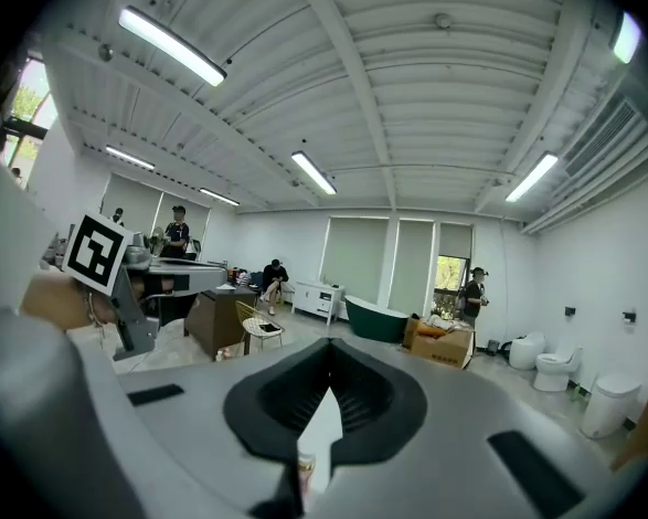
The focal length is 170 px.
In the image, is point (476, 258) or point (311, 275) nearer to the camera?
point (476, 258)

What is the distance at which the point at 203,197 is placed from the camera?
188.90 inches

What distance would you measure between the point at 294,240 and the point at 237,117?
3.252 metres

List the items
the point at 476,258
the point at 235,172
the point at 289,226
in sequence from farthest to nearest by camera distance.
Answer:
the point at 289,226 → the point at 235,172 → the point at 476,258

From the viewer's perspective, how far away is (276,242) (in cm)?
492.3

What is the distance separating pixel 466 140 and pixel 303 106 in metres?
1.937

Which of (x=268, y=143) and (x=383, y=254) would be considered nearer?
(x=268, y=143)

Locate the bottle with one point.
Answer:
(304,468)

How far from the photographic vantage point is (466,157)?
155.4 centimetres

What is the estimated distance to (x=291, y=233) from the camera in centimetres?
470.3

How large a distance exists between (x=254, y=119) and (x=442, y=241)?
389.3 centimetres

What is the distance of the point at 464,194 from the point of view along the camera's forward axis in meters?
2.349

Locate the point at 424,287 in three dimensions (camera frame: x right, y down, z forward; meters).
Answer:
(2.054, 0.580, 3.067)

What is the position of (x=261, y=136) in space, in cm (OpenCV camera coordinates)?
(-93.4, -178.8, 205.2)

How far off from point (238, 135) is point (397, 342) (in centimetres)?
423.1

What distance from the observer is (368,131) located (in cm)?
173.1

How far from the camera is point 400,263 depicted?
3356 millimetres

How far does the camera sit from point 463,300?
212.6 cm
